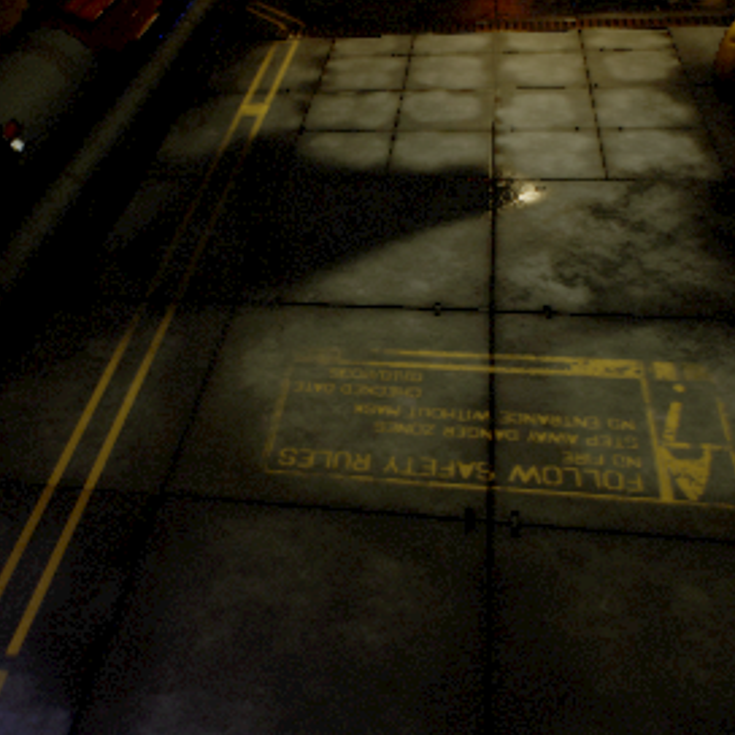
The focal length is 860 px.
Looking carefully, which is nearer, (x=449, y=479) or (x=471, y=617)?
(x=471, y=617)

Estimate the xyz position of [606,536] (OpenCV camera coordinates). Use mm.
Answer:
(988, 703, 3793)

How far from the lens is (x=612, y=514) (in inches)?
153

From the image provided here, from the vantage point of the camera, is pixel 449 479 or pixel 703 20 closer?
pixel 449 479

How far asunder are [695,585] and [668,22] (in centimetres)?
608

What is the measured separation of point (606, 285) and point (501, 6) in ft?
15.4

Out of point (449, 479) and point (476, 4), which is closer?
point (449, 479)

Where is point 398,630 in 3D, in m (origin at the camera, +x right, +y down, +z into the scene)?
(0.11, 1.03, 3.47)

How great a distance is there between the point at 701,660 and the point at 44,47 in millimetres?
6008

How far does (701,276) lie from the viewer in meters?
5.13

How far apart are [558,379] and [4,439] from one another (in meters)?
2.86

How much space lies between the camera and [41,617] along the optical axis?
139 inches

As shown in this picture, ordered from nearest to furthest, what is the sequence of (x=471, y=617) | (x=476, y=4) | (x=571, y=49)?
(x=471, y=617), (x=571, y=49), (x=476, y=4)

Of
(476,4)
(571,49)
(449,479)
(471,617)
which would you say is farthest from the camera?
(476,4)

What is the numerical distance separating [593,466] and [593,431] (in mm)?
224

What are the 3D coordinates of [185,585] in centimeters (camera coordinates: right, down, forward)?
(-79, 92, 364)

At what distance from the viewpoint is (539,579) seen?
3638 millimetres

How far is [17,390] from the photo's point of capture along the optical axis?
4.60m

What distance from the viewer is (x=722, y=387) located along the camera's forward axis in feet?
14.6

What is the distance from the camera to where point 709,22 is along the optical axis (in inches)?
312

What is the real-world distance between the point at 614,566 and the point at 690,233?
260 centimetres

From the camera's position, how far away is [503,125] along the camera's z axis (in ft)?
21.9

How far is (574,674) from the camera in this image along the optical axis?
10.9ft
